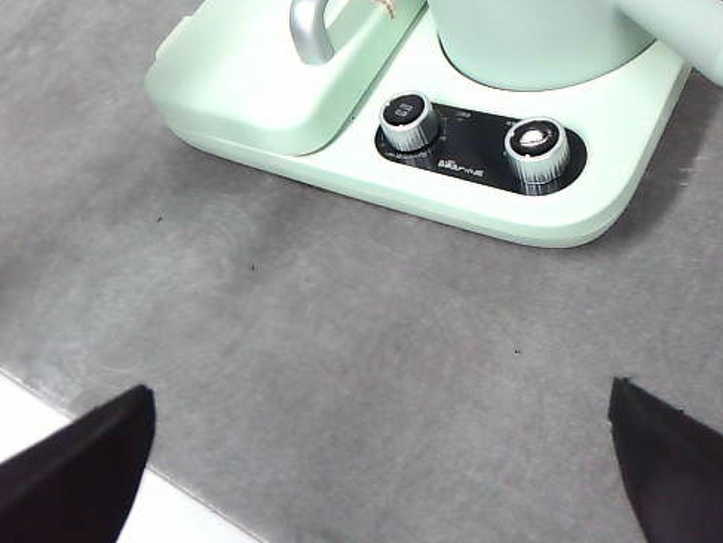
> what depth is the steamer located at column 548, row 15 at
I'd estimate 35 cm.
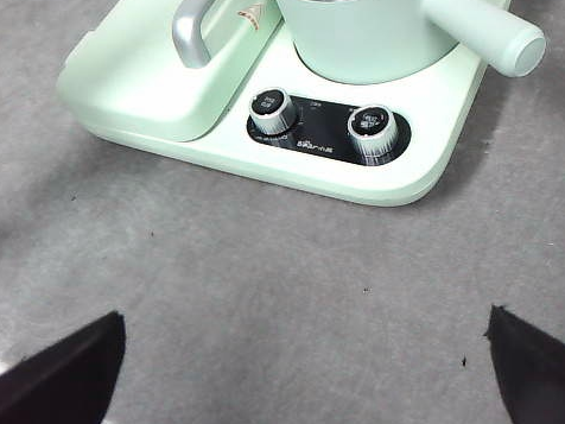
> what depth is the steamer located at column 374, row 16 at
I'd estimate 36 cm.
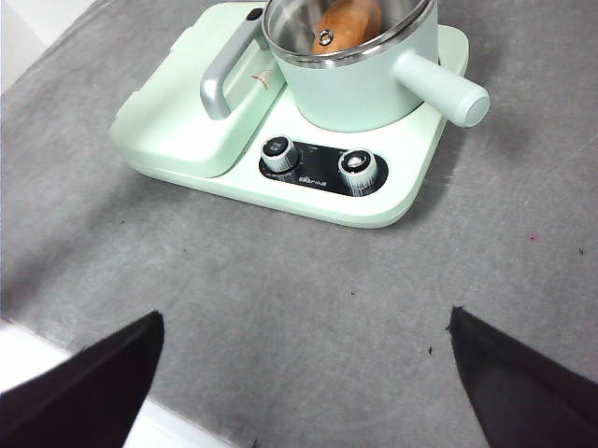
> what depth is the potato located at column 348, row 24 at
I'd estimate 38 cm.
